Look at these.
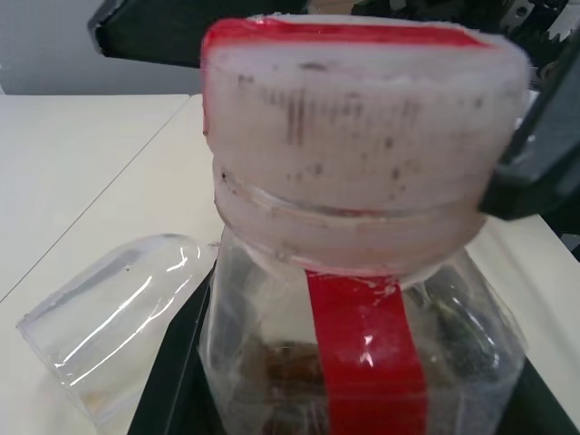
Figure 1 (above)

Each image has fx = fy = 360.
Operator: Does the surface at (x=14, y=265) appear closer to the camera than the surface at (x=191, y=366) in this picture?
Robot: no
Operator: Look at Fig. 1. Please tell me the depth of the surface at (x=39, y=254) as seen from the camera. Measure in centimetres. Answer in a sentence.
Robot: The surface at (x=39, y=254) appears at a camera distance of 27.6cm.
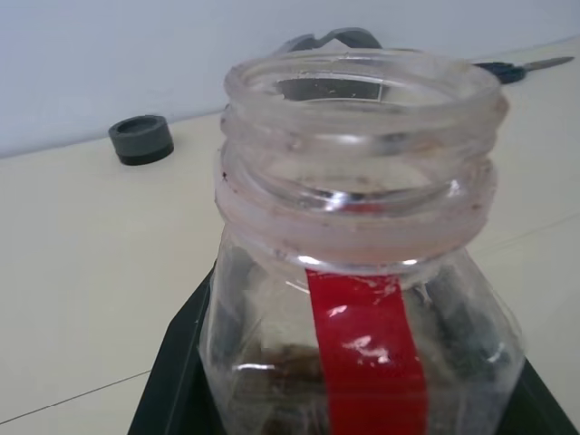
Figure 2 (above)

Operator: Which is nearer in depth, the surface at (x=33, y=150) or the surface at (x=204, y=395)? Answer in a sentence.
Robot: Looking at the surface at (x=33, y=150) and the surface at (x=204, y=395), the camera sits closer to the surface at (x=204, y=395).
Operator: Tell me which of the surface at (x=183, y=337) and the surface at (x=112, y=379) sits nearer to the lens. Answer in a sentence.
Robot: Of the surface at (x=183, y=337) and the surface at (x=112, y=379), the shallower in depth is the surface at (x=183, y=337).
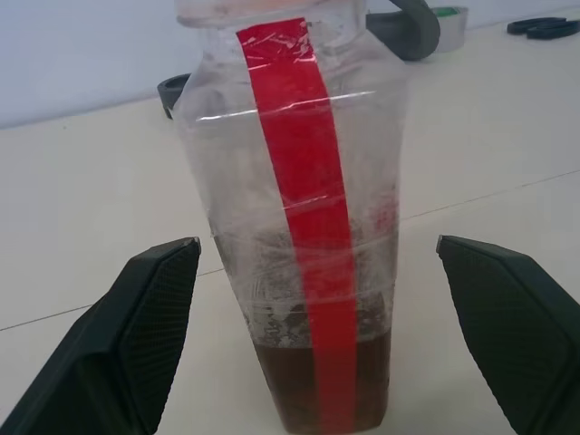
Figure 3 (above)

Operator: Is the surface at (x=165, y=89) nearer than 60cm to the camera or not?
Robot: yes
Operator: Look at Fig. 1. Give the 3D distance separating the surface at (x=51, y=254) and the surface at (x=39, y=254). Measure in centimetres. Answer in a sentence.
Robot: The surface at (x=39, y=254) lies at a distance from the surface at (x=51, y=254) of about 1.0cm.
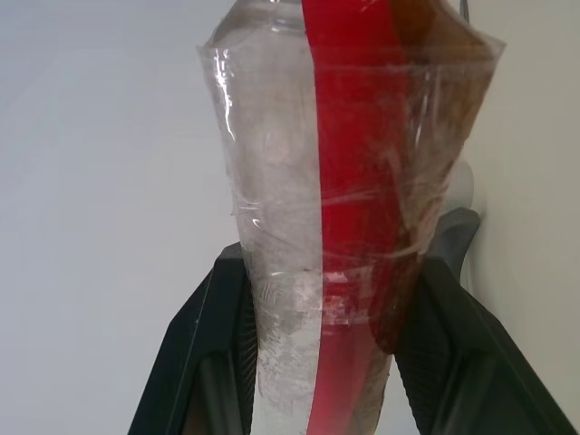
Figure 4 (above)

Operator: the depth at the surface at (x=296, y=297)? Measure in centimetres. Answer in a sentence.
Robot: Judging by eye, the surface at (x=296, y=297) is 6.9cm from the camera.
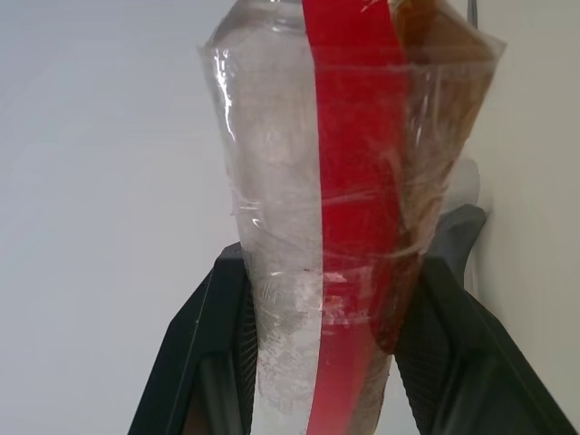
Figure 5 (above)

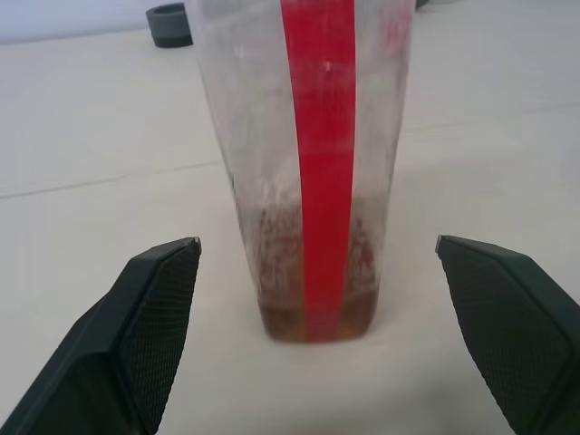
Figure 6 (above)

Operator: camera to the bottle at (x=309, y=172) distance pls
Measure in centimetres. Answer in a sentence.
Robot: Judging by eye, the bottle at (x=309, y=172) is 8.4cm from the camera.
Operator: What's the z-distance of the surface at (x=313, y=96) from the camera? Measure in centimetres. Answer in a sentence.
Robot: Seen from the camera, the surface at (x=313, y=96) lies at a depth of 7.6cm.
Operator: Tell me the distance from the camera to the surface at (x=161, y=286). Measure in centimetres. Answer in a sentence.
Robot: Seen from the camera, the surface at (x=161, y=286) lies at a depth of 7.3cm.
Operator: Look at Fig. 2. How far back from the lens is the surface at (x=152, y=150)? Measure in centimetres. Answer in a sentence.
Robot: The surface at (x=152, y=150) lies at roughly 40.7cm from the camera.
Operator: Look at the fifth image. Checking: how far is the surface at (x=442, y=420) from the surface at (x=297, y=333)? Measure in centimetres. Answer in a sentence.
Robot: Measured in 3D, the distance from the surface at (x=442, y=420) to the surface at (x=297, y=333) is 3.2cm.
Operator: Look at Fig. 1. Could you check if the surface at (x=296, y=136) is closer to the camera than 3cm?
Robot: no
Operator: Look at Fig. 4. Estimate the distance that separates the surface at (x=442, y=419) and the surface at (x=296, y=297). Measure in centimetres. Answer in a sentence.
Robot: The 3D distance between the surface at (x=442, y=419) and the surface at (x=296, y=297) comes to 3.5cm.
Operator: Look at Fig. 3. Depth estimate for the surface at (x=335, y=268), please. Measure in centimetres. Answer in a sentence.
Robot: In camera coordinates, the surface at (x=335, y=268) has a depth of 8.6cm.
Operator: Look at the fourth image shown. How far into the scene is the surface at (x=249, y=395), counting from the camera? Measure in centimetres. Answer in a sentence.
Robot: Judging by eye, the surface at (x=249, y=395) is 8.0cm from the camera.
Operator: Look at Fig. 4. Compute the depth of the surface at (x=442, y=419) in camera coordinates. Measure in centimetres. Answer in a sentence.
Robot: The surface at (x=442, y=419) is at a depth of 6.5cm.
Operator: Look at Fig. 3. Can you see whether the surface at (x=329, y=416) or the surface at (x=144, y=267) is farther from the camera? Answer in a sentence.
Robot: Of the surface at (x=329, y=416) and the surface at (x=144, y=267), the more distant from the viewpoint is the surface at (x=329, y=416).
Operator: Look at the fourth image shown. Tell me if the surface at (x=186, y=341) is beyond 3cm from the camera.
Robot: yes
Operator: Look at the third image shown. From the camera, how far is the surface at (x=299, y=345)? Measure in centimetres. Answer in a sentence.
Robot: The range from the camera to the surface at (x=299, y=345) is 9.8cm.
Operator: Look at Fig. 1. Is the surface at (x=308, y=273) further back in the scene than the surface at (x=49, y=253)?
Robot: no
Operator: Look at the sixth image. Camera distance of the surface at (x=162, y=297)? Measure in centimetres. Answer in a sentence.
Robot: The surface at (x=162, y=297) has a depth from the camera of 7.3cm.
